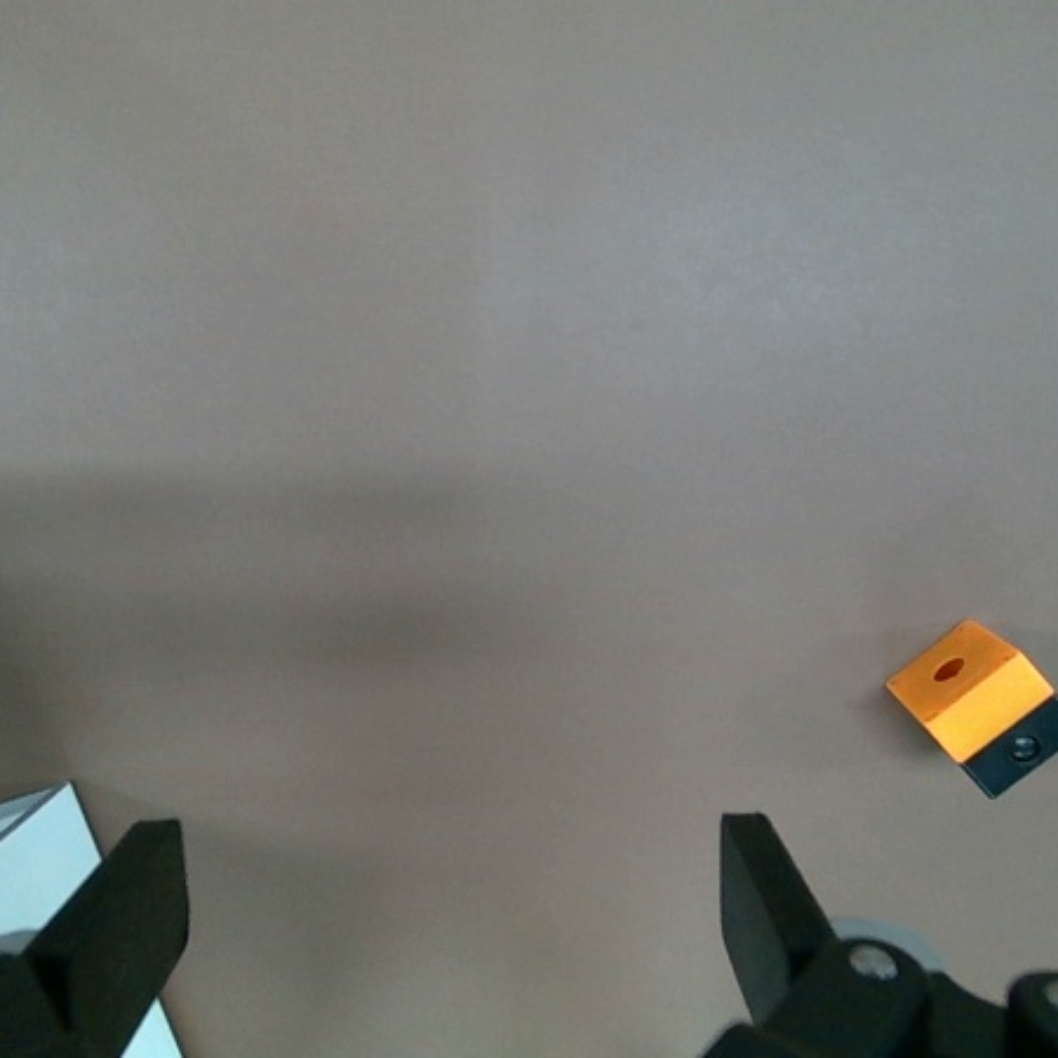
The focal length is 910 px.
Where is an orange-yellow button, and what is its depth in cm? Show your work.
Position in the image: (974, 682)
Opposite edges: (923, 725), (1017, 651)
Size in the image = √((1017 - 923)² + (725 - 651)²) = 120 px
Real size ≈ 7.0 cm
Depth = focal length × real size / size in the image = 910 × 7.0 / 120 = 53.1 cm
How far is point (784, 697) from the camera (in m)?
0.621
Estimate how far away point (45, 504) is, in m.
0.632
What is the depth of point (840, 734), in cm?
62.3
